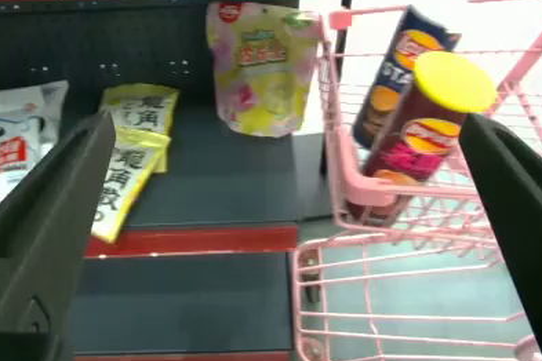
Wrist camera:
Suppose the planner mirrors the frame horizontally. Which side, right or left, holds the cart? Left
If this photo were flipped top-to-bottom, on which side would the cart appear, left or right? Right
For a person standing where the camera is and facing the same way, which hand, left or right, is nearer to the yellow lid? Right
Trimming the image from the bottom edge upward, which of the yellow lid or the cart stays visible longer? The yellow lid
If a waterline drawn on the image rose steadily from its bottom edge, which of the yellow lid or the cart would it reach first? The cart
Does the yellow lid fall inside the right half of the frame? Yes
